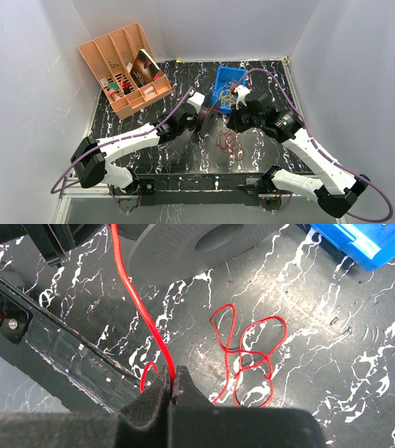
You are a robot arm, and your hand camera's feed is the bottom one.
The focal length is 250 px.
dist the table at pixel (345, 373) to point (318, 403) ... 53 mm.
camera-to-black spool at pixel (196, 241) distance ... 240 mm.
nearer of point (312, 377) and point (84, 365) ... Point (312, 377).
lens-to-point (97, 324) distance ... 411 mm.
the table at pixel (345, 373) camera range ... 335 mm.
